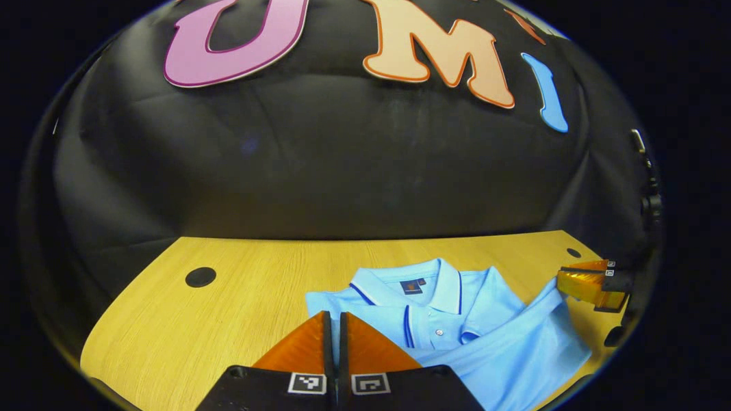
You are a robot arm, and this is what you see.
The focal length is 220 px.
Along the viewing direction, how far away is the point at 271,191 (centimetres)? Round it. It's roughly 32 centimetres from the lens.
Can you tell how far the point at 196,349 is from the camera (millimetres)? It's roughly 121 millimetres from the lens.
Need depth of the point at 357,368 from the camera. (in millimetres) That's 74 millimetres.
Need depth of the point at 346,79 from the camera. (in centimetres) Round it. I'd estimate 29 centimetres.
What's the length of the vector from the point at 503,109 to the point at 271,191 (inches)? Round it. Best guess: 19 inches.
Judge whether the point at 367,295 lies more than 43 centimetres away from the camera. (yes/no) No.
